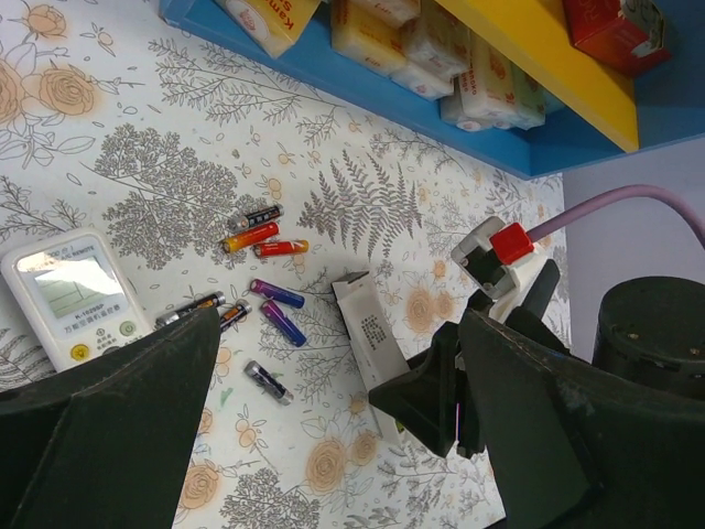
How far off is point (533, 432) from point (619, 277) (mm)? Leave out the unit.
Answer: 697
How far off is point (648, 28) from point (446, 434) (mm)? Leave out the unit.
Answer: 408
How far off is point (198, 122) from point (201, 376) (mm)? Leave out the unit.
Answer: 217
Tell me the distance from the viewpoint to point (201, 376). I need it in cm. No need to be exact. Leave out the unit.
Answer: 13
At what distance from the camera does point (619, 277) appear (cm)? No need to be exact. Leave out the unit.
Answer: 67
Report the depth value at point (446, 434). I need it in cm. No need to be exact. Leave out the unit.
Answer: 30
